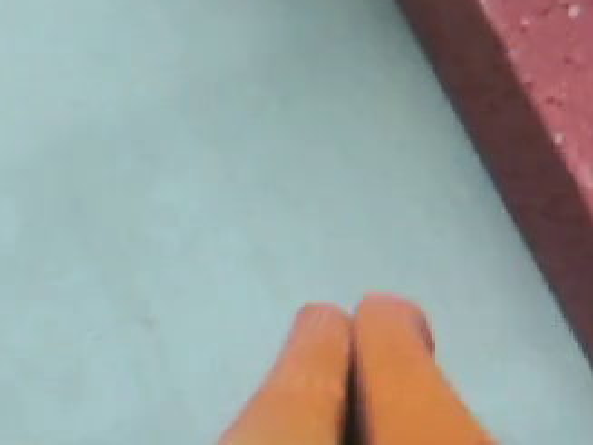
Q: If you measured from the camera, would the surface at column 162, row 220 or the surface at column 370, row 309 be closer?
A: the surface at column 370, row 309
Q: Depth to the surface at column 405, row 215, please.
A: approx. 18.5 cm
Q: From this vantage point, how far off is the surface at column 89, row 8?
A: approx. 18.1 cm
